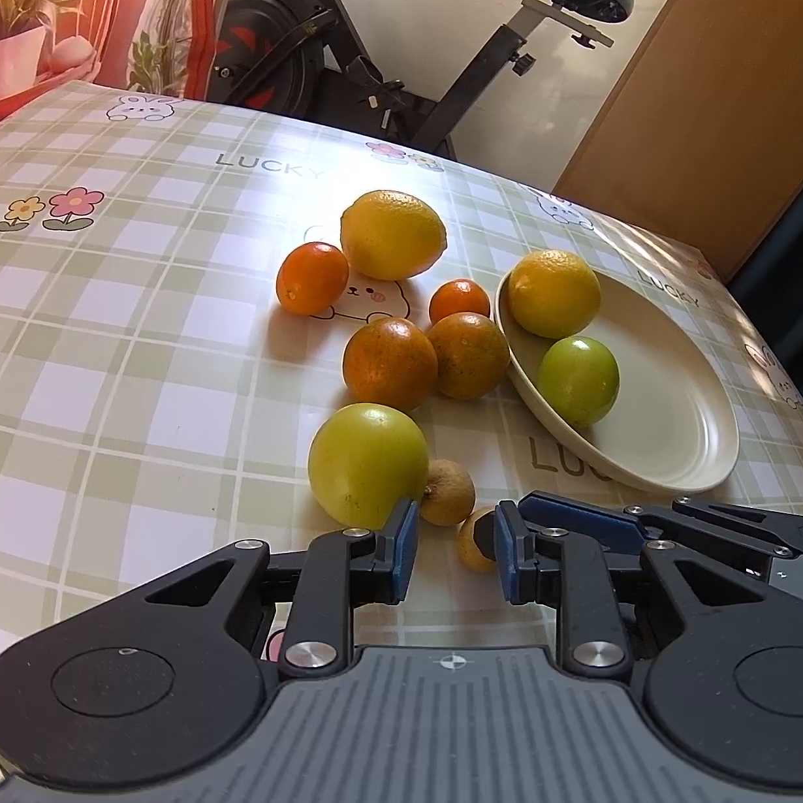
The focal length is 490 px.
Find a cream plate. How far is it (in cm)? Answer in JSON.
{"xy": [680, 425], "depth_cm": 31.2}
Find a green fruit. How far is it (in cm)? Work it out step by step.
Position in the image: (367, 464)
Edges: (308, 460), (428, 472)
Apparent size = √((428 − 308)² + (472 − 460)²) = 121 px
Actual size ≈ 4.1 cm
Distance from the camera = focal length × actual size / apparent size = 490 × 4.1 / 121 = 16.6 cm
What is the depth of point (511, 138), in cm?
123.0
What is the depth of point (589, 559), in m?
0.088
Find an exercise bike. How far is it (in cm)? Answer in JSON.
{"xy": [473, 83], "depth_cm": 86.7}
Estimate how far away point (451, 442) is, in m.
0.234
